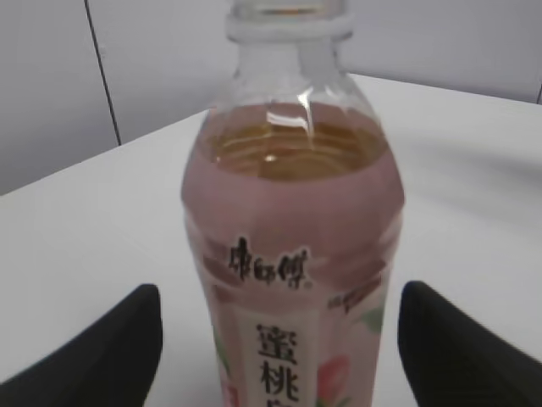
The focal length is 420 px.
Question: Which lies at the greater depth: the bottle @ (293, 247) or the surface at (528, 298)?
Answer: The surface at (528, 298).

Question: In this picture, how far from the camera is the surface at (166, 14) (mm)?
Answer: ~622 mm.

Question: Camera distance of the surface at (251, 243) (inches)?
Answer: ~3.8 in.

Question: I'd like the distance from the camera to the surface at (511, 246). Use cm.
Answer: ~33.8 cm.

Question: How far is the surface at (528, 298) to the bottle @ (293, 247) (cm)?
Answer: ~26.8 cm.

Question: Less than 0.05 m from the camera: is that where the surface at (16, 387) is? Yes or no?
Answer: No.

